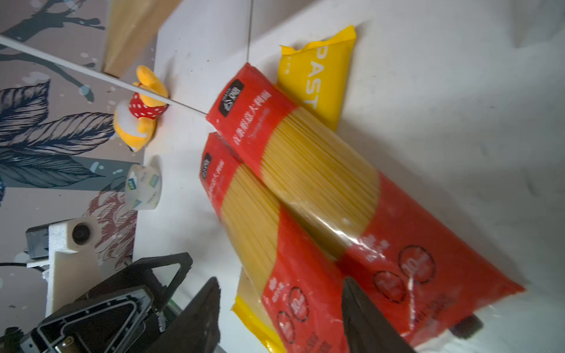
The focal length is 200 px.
### Do you think the surface at (337, 191) or the surface at (184, 207) is closer to the camera?
The surface at (337, 191)

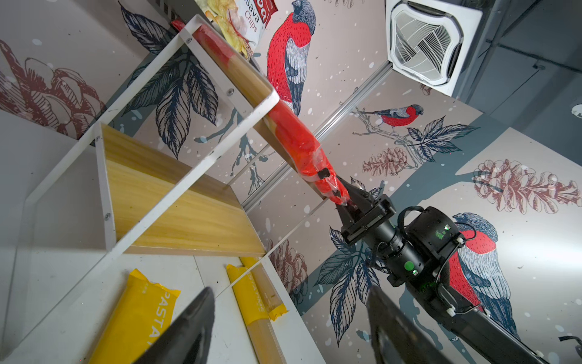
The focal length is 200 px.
### Do you think the surface at (191, 134) or the surface at (353, 253) is closer to the camera?
The surface at (191, 134)

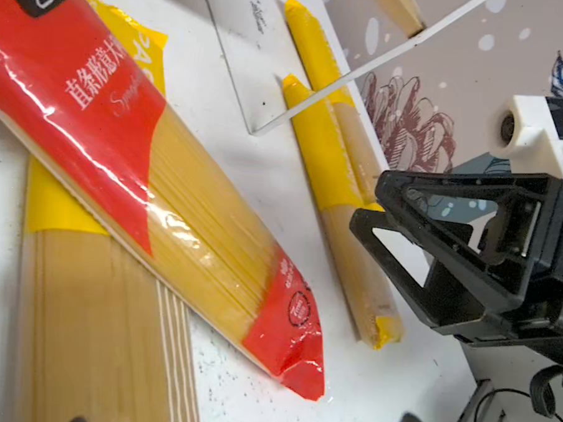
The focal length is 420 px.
### Do you think the surface at (333, 407) or the surface at (126, 259) is closer to the camera?
The surface at (126, 259)

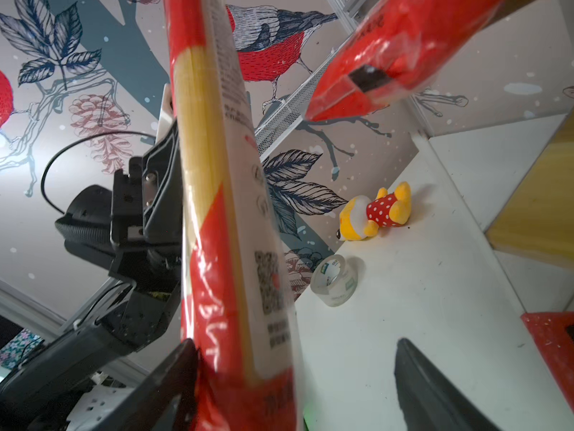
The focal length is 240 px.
### Do you think the surface at (66, 65) or the surface at (443, 94) is closer to the camera?
The surface at (66, 65)

